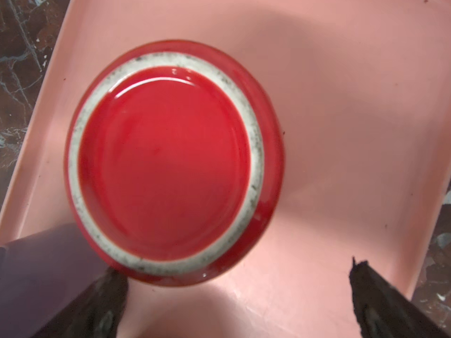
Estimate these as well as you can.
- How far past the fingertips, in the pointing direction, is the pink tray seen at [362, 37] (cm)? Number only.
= 10.2
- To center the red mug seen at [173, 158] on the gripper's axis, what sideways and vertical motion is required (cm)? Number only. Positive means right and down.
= -2.2, -4.2
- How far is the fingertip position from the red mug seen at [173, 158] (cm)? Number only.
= 4.9
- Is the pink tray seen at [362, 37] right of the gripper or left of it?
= right
